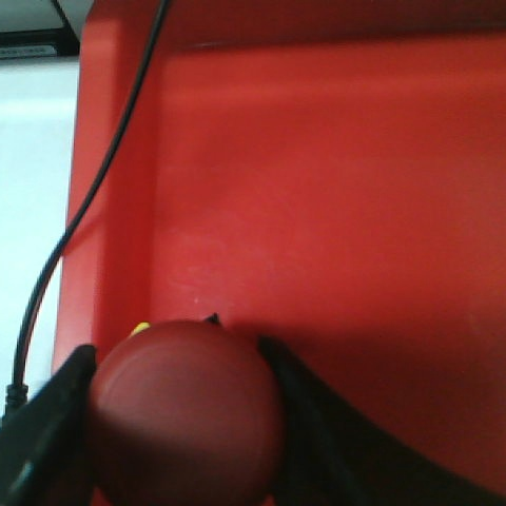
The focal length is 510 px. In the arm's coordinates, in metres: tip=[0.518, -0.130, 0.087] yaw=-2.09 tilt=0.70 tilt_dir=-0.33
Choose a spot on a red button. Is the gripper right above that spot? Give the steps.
Red button: at (186, 411)
Spot straight below the gripper: (183, 381)
Offset right in the image ≈ 0.005 m
Offset up in the image ≈ -0.006 m
Image right, in the arm's axes = (cos(yaw), sin(yaw)) = (cos(-2.09), sin(-2.09)) = (-0.496, -0.868)
Image up, in the arm's axes = (-sin(yaw), cos(yaw)) = (0.868, -0.496)
Move = offset right * image right + offset up * image up = 0.005 * (-0.496, -0.868) + (-0.006) * (0.868, -0.496) = (-0.008, -0.001) m
Goal = tip + move = (0.518, -0.130) + (-0.008, -0.001) = (0.510, -0.131) m
Distance to move = sqrt((-0.008)^2 + (-0.001)^2) = 0.008 m
Lined up (within 0.02 m)? 0.008 < 0.02, so yes
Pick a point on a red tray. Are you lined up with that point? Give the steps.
Red tray: at (345, 211)
Spot straight below the gripper: (183, 381)
Offset right in the image ≈ 0.051 m
Offset up in the image ≈ 0.059 m
Image right, in the arm's axes = (cos(yaw), sin(yaw)) = (cos(-2.09), sin(-2.09)) = (-0.496, -0.868)
Image up, in the arm's axes = (-sin(yaw), cos(yaw)) = (0.868, -0.496)
Move = offset right * image right + offset up * image up = 0.051 * (-0.496, -0.868) + 0.059 * (0.868, -0.496) = (0.026, -0.074) m
Goal = tip + move = (0.518, -0.130) + (0.026, -0.074) = (0.544, -0.204) m
Distance to move = sqrt(0.026^2 + (-0.074)^2) = 0.078 m
Lined up (within 0.02 m)? 0.078 >= 0.02, so no
